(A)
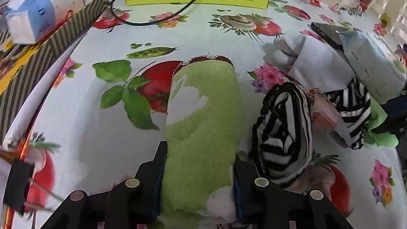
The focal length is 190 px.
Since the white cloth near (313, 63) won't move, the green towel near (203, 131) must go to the right in the image to meet it.
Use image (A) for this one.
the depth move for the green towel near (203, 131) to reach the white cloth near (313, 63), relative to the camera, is farther
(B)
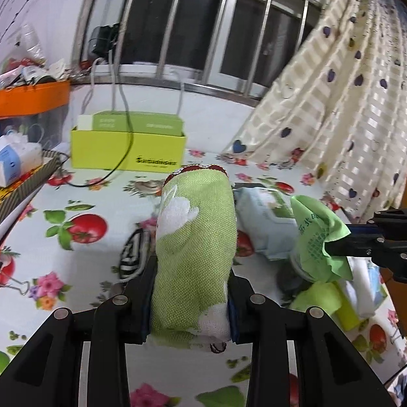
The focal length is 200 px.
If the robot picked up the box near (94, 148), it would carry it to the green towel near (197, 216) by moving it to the right in the frame.
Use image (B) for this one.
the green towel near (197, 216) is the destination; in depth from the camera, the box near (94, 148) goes closer
